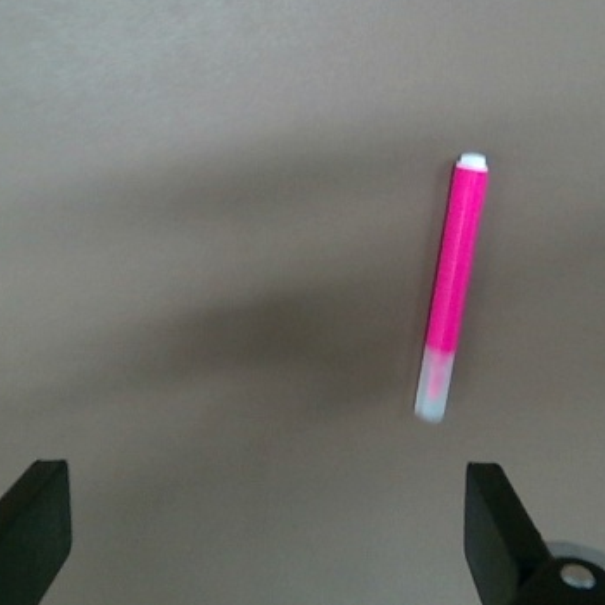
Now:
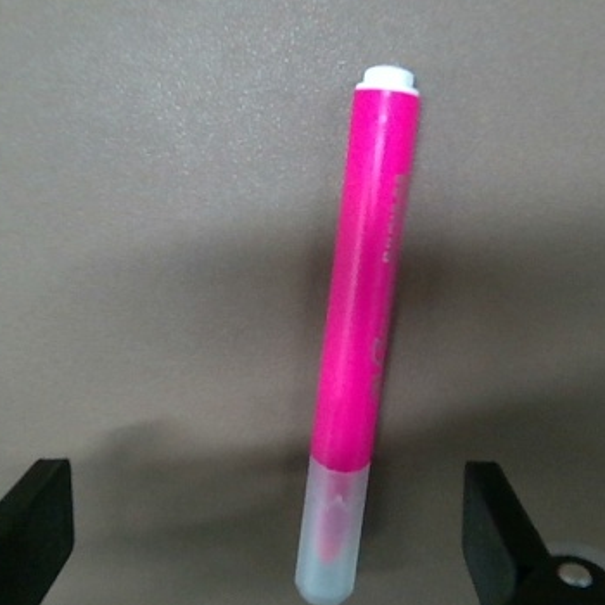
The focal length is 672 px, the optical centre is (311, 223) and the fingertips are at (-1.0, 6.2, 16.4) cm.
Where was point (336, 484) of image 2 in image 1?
[441, 358]
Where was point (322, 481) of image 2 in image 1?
[434, 357]
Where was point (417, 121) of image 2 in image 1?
[487, 186]
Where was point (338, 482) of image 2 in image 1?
[442, 357]
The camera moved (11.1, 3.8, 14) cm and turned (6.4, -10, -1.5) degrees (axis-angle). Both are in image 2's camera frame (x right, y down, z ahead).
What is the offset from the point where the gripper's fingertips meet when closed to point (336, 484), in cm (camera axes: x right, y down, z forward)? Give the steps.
In image 1: (441, 358)
Lens distortion: small
Without the rotation = (441, 358) rotated by (-6.4, 10, 1.5) degrees = (570, 453)
Parallax in x = 570 - 336 = 234 px
Pixels from centre = 570 - 311 = 259 px
Depth = (focal length * move right - pixels from centre * move ahead) / parallax = (672 * 11.1 - 259 * 14) / 234 = (7459.2 - 3626) / 234 = 3833.2 / 234 = 16.4 cm
Right of the camera = (x - centre x) * depth / focal length = (336 - 311) * 16.4 / 672 = 0.6 cm
Down from the camera = (y - centre y) * depth / focal length = (484 - 223) * 16.4 / 672 = 6.4 cm
Offset = (right, down, depth) - fingertips = (0.6, 6.4, 16.4) - (-1.0, 6.2, 16.4) = (1.6, 0.2, 0.0) cm
Would closing now pinch that exact spot? yes
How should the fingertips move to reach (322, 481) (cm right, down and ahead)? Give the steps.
In image 1: (434, 357)
Lens distortion: small
Without the rotation = (434, 357) rotated by (-6.4, 10, 1.5) degrees = (562, 451)
Parallax in x = 562 - 322 = 240 px
Pixels from centre = 562 - 311 = 251 px
Depth = (focal length * move right - pixels from centre * move ahead) / parallax = (672 * 11.1 - 251 * 14) / 240 = (7459.2 - 3514) / 240 = 3945.2 / 240 = 16.4 cm
Right of the camera = (x - centre x) * depth / focal length = (322 - 311) * 16.4 / 672 = 0.3 cm
Down from the camera = (y - centre y) * depth / focal length = (481 - 223) * 16.4 / 672 = 6.3 cm
Offset = (right, down, depth) - fingertips = (0.3, 6.3, 16.4) - (-1.0, 6.2, 16.4) = (1.3, 0.1, 0.0) cm
Would closing now pinch that exact spot? yes
